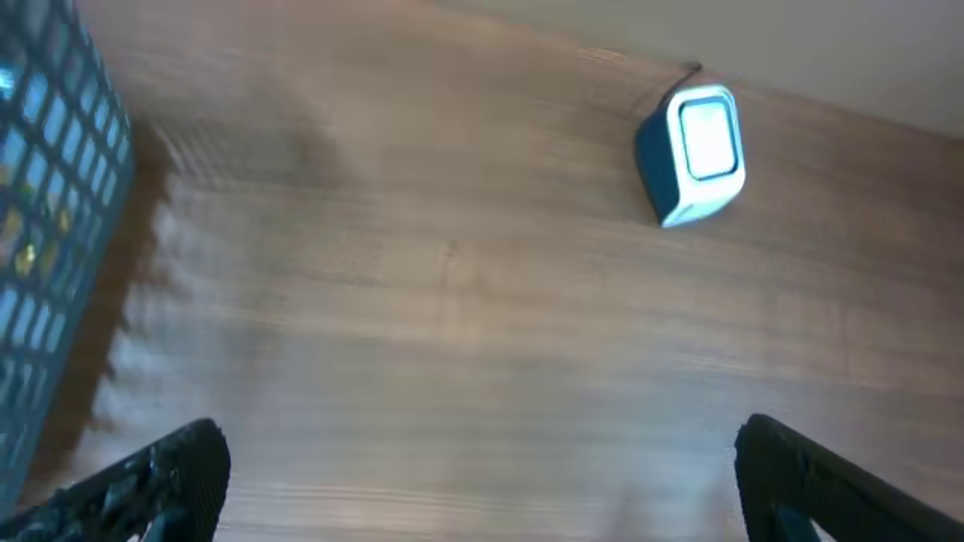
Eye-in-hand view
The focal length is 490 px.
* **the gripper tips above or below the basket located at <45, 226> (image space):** below
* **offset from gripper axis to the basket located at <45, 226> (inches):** 10.2 to the left, 1.2 down
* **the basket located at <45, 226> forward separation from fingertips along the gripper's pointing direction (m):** 0.197
